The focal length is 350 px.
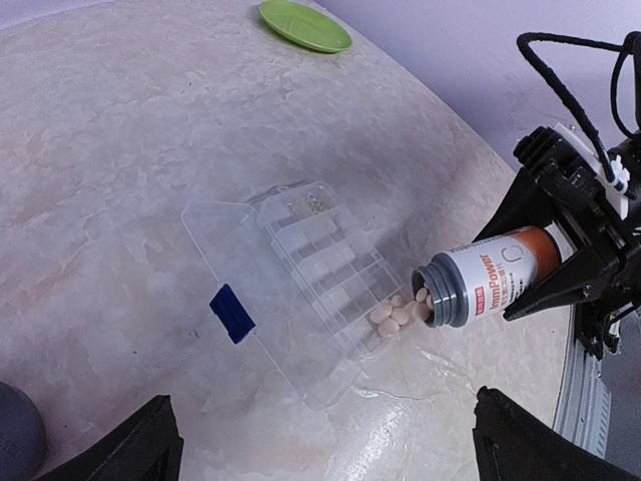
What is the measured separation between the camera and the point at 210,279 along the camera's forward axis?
0.686 feet

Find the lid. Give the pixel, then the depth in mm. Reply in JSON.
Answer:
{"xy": [250, 291], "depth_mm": 217}

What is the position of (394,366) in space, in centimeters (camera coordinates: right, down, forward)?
(5.0, 8.7, 23.3)

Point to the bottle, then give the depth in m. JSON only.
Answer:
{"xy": [486, 286], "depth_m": 0.201}

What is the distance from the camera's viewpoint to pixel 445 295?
205 millimetres

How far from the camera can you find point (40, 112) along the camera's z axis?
20.6 centimetres

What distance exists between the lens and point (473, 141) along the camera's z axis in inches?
20.36

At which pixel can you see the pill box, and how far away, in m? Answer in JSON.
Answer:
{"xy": [321, 271], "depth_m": 0.250}

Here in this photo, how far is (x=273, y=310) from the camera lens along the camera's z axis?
0.712 ft

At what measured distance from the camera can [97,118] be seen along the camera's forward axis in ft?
0.75

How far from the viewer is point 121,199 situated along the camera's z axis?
8.15 inches

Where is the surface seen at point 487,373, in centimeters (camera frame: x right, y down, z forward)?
(14.3, 11.4, 26.8)

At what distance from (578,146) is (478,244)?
3.78 inches

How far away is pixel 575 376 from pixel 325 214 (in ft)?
1.16

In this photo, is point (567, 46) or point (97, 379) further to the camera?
point (567, 46)

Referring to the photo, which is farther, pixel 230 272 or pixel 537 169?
pixel 230 272

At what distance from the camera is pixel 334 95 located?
392 mm

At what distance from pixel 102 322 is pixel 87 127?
155 mm

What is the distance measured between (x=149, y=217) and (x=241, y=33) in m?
0.31

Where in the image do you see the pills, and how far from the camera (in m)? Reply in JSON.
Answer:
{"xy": [396, 314], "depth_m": 0.256}

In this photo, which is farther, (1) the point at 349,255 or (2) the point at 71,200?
(1) the point at 349,255
